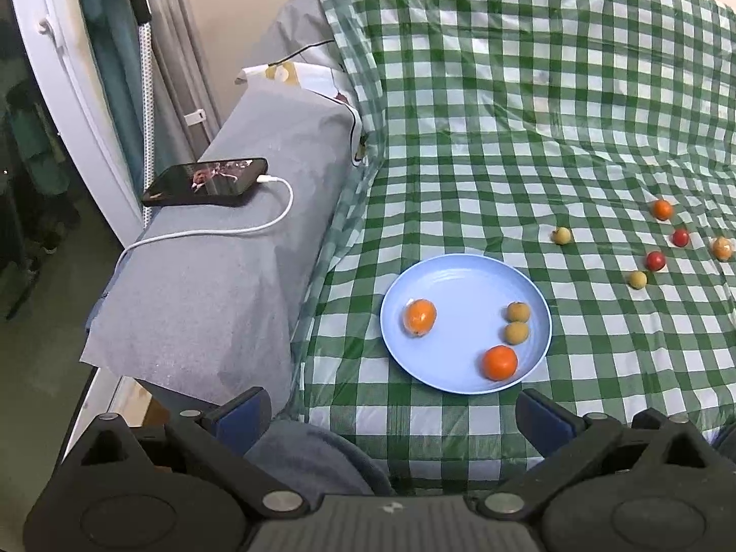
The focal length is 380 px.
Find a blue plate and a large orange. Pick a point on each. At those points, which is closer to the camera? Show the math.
Blue plate: pixel (472, 289), depth ≈ 46.3 cm
Large orange: pixel (500, 363), depth ≈ 37.4 cm
Comparison: 37.4 < 46.3
Answer: large orange
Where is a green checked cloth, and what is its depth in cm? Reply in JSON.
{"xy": [528, 97], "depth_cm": 63.4}
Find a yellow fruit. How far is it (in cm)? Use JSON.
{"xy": [517, 310], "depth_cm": 42.2}
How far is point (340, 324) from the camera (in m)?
0.43
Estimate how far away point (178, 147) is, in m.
0.77
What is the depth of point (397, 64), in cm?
61.7
